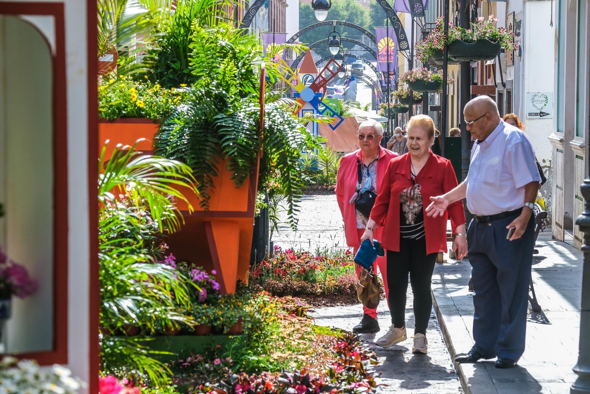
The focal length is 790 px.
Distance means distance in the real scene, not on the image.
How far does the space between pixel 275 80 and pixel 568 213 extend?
6.70 metres

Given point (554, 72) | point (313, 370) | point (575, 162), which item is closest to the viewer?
point (313, 370)

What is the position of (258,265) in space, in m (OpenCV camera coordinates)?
(-0.40, 0.74, 8.68)

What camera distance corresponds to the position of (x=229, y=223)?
5742 mm

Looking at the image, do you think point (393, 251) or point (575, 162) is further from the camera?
point (575, 162)

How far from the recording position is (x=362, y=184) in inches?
265

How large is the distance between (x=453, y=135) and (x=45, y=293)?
12.3 meters

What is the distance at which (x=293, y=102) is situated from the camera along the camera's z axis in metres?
6.64

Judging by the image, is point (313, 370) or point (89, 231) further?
point (313, 370)

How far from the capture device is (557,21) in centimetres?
1267

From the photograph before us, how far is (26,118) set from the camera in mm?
2447

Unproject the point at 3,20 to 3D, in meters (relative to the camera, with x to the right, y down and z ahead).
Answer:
(-0.88, -0.53, 2.40)

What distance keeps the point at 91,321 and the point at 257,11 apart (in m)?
14.8

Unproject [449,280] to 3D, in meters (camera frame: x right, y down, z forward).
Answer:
(1.70, 0.92, 8.75)

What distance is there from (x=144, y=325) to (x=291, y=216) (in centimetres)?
131

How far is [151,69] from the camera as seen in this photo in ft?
20.8

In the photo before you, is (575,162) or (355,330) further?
(575,162)

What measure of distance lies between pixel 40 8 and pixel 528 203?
3525 mm

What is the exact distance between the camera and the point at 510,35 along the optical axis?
12.4m

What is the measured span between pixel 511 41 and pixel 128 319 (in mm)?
12916

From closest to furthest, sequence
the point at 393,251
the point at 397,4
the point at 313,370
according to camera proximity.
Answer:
1. the point at 313,370
2. the point at 393,251
3. the point at 397,4

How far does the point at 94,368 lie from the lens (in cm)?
262

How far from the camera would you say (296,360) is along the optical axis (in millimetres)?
5078
